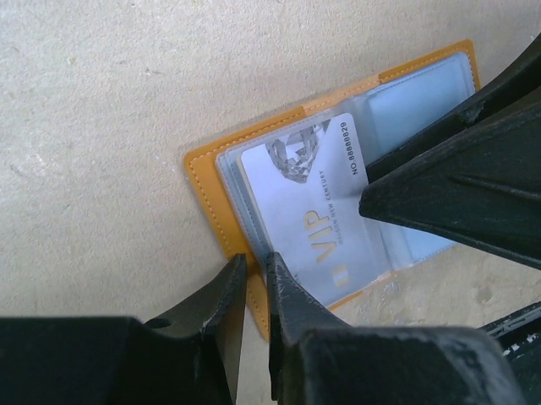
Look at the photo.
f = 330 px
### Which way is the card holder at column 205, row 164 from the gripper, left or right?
Easy: left.

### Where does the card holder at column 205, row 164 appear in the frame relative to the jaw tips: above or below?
The card holder at column 205, row 164 appears above the jaw tips in the frame.

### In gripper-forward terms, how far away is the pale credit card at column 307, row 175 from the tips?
Looks like 2.7 cm.

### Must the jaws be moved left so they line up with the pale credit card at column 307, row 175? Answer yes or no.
no

